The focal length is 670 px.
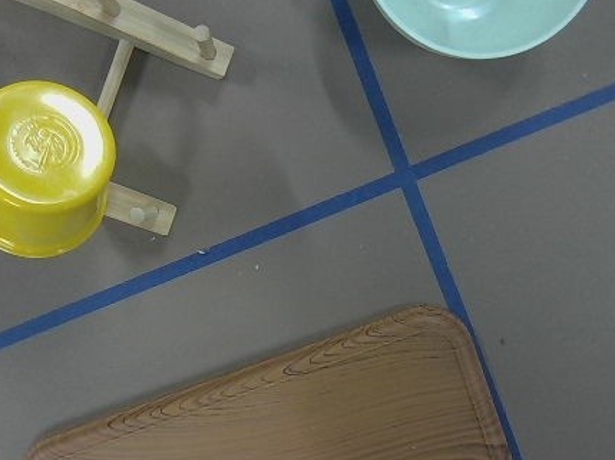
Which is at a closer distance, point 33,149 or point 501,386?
point 33,149

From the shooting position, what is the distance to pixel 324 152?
419 mm

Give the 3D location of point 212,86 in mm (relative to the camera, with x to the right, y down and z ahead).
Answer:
(-58, -88, 413)

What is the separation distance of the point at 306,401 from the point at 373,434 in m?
0.05

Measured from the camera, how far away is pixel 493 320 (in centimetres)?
43.0

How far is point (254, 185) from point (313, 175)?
1.47 inches

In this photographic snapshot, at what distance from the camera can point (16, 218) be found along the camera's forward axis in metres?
0.31

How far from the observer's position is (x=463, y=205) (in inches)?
16.75

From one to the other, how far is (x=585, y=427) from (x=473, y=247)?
14.0 centimetres

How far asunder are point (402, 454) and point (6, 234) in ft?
0.88

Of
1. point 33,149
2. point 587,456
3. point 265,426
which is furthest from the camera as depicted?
point 587,456

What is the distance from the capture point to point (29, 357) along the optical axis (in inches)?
16.25

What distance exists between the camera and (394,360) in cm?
41.3

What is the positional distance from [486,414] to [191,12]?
0.31 metres

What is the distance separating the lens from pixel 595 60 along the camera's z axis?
1.396 ft

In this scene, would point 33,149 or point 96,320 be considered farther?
point 96,320

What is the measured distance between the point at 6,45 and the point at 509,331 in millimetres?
361

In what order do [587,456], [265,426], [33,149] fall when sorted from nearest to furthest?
[33,149]
[265,426]
[587,456]

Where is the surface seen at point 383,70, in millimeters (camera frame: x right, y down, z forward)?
(47, -98, 418)

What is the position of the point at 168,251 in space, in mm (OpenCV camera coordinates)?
(-88, 14, 416)

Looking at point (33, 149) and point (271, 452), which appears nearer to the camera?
point (33, 149)

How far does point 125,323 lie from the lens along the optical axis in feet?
1.36

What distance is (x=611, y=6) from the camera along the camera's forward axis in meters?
0.42
